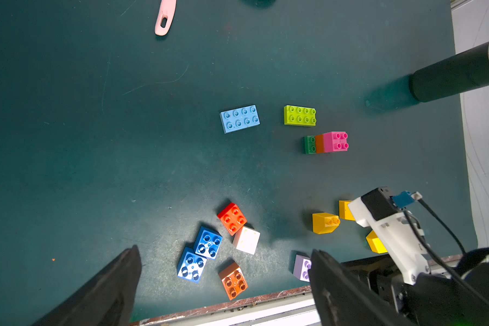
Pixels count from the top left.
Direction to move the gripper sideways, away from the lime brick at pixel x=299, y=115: left.
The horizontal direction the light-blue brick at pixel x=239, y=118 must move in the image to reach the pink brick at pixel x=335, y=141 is right.
